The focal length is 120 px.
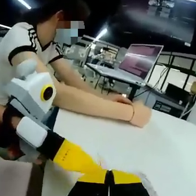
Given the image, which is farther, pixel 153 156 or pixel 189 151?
pixel 189 151

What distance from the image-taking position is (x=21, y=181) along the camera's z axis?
0.707ft

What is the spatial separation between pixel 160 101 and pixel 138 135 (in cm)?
208.7

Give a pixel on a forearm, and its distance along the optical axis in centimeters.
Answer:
(98,101), 34.0 centimeters

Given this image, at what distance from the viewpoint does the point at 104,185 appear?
70 millimetres

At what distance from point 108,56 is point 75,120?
16.441 ft

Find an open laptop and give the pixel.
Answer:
(144,59)

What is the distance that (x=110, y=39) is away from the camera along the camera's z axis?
475.1 cm

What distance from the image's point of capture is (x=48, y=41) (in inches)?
18.08

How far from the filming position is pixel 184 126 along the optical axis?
633 millimetres

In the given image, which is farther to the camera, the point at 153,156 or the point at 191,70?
the point at 191,70

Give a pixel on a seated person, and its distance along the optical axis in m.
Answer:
[39,48], 0.411 m

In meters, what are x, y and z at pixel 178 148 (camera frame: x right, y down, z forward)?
(0.289, 0.171, 0.327)

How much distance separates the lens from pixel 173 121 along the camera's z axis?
2.107 ft

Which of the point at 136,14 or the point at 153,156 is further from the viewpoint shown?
the point at 136,14

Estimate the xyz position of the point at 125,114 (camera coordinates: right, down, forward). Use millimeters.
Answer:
(83, 48, 349)

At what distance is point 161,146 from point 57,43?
614 mm

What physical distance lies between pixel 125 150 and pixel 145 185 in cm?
9.8

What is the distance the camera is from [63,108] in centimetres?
34.1

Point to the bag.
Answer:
(145, 182)

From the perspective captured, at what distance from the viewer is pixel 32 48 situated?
310 mm
